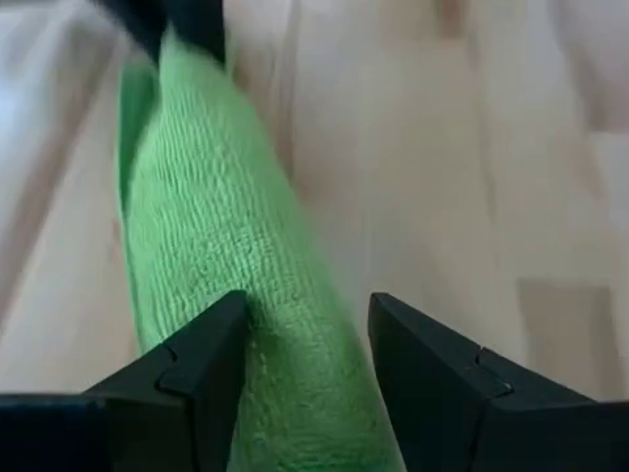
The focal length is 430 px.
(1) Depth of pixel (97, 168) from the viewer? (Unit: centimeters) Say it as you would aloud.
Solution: Eighteen centimetres.
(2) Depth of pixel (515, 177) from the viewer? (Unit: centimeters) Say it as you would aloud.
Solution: Eighteen centimetres.
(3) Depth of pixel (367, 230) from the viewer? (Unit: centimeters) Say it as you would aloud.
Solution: Seventeen centimetres.
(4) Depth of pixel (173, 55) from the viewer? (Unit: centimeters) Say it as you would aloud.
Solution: Fifteen centimetres.
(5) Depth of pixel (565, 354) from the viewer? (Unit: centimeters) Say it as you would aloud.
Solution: Fifteen centimetres.
